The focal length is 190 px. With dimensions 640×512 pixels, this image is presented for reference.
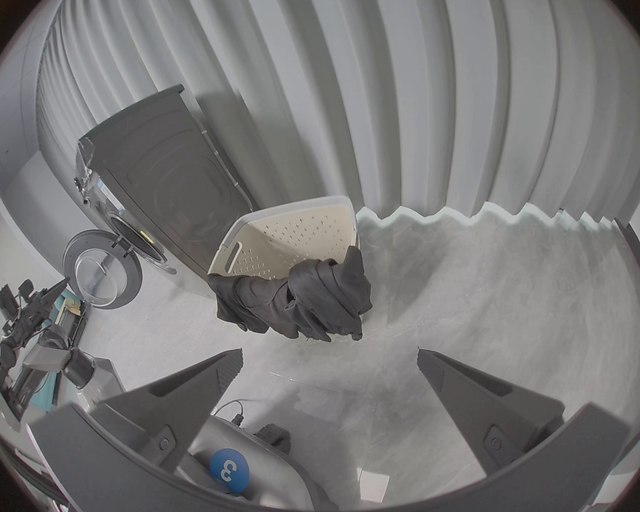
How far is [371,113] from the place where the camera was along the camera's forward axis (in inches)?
20.23

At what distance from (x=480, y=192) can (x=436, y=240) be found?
28.0 centimetres

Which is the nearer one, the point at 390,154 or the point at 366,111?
the point at 366,111

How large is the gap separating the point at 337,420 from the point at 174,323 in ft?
3.29

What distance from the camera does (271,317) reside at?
42.1 cm

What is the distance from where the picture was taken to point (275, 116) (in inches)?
24.81

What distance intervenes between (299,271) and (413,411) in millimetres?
498

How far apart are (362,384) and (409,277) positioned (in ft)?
1.33

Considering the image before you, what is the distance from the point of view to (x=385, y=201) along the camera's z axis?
0.79m

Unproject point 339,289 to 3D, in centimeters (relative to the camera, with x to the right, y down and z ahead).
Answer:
(3.5, 6.0, 33.3)

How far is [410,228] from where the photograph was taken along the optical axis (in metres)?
0.80

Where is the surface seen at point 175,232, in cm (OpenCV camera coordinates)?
(-47.1, -7.5, 52.2)

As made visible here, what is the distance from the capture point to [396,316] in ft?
1.91

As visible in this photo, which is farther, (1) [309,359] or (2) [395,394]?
(1) [309,359]

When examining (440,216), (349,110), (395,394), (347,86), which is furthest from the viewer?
(440,216)

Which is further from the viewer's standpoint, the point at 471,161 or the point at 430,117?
the point at 471,161

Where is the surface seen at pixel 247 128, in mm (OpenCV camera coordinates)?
(-324, -565, 713)

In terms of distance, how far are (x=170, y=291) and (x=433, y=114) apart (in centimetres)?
167.9

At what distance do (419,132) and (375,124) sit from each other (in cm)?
15.8

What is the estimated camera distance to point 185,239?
0.56 m

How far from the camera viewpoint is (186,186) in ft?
1.79

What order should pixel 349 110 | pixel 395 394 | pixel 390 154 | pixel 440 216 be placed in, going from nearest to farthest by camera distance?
pixel 395 394
pixel 349 110
pixel 390 154
pixel 440 216

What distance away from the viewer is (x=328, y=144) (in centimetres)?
64.6
